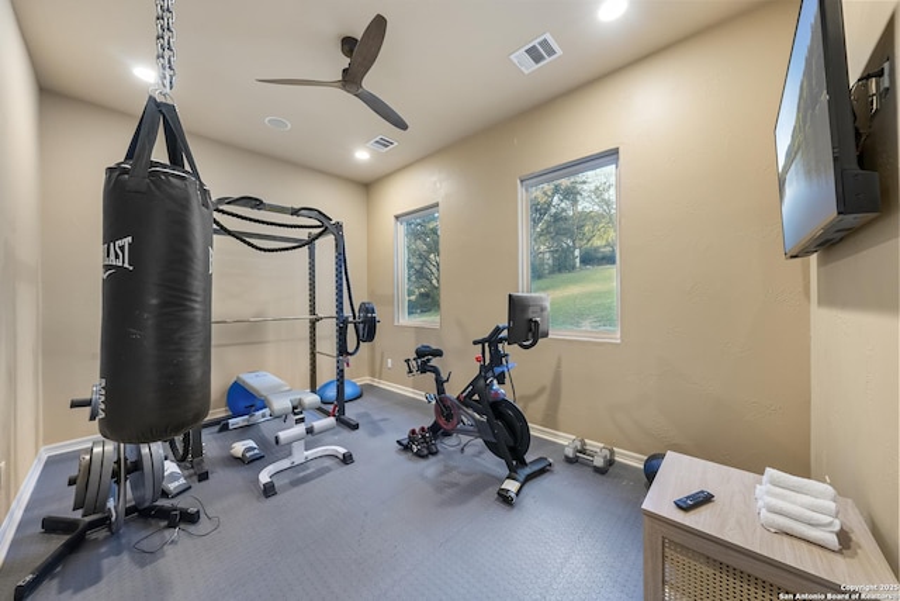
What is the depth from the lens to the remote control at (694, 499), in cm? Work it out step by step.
Edge pixels: (677, 508), (712, 493)
True size parallel to the image plane ≈ 13.3 cm
Size in pixels = √((712 - 677)² + (508 - 493)²) = 38 px
Focal length ≈ 330 px
Depth = focal length × true size / size in pixels = 330 × 13.3 / 38 = 115.5 cm
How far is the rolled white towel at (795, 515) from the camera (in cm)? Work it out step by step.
Edge pixels: (759, 501), (840, 528)
True size parallel to the image plane ≈ 25.7 cm
Size in pixels = √((840 - 759)² + (528 - 501)²) = 85 px
Depth = focal length × true size / size in pixels = 330 × 25.7 / 85 = 99.8 cm
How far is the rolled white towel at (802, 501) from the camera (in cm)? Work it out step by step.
Edge pixels: (756, 487), (838, 511)
True size parallel to the image plane ≈ 26.6 cm
Size in pixels = √((838 - 756)² + (511 - 487)²) = 85 px
Depth = focal length × true size / size in pixels = 330 × 26.6 / 85 = 103.3 cm
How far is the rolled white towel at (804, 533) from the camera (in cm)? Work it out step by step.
Edge pixels: (759, 517), (840, 546)
True size parallel to the image plane ≈ 25.2 cm
Size in pixels = √((840 - 759)² + (546 - 517)²) = 86 px
Depth = focal length × true size / size in pixels = 330 × 25.2 / 86 = 96.7 cm
